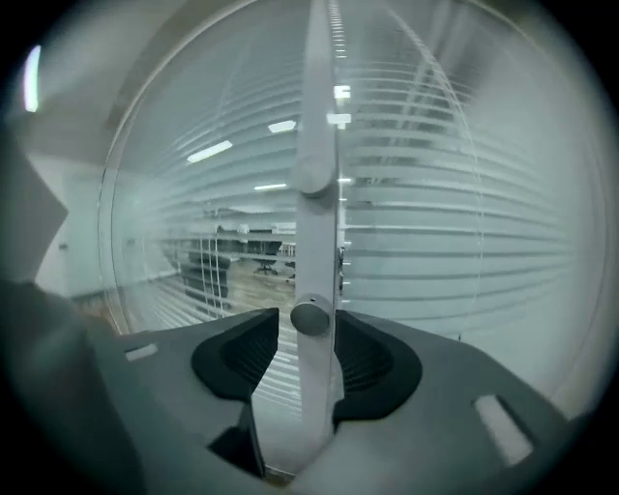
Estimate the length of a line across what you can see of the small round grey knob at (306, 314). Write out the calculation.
Actual span ≈ 2.9 cm
Endpoints: (291, 312), (329, 317)
Span in pixels = √((329 - 291)² + (317 - 312)²) = 38 px
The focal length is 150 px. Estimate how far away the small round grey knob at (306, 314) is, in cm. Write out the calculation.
Distance from the camera = focal length × actual span / span in pixels = 150 × 2.9 / 38 = 11.4 cm
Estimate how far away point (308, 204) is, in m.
0.11
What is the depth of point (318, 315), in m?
0.10
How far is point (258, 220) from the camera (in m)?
0.16
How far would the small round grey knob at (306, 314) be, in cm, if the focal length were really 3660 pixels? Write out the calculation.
Distance from the camera = focal length × actual span / span in pixels = 3660 × 2.9 / 38 = 279.3 cm
